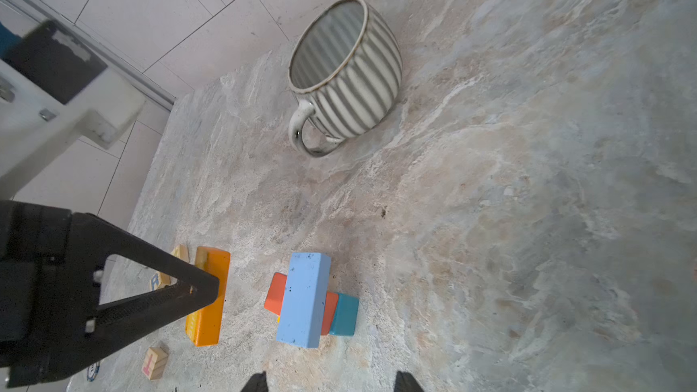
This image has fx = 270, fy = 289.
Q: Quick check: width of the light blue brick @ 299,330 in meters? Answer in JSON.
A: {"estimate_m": 0.031}
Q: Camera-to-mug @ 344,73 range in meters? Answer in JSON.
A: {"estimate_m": 0.213}
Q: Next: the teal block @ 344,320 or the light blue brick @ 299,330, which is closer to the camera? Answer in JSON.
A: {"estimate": "light blue brick"}
